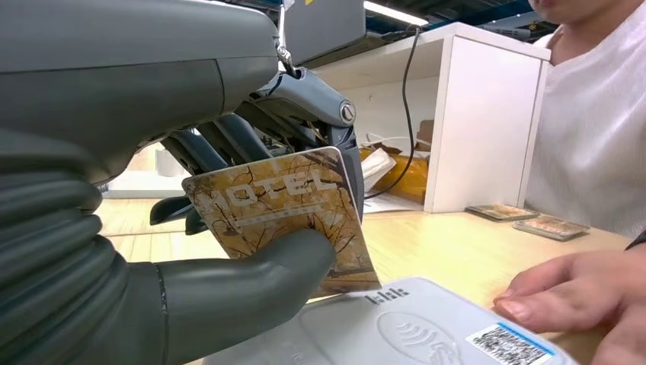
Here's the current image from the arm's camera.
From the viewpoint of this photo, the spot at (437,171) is 43.2 cm away.
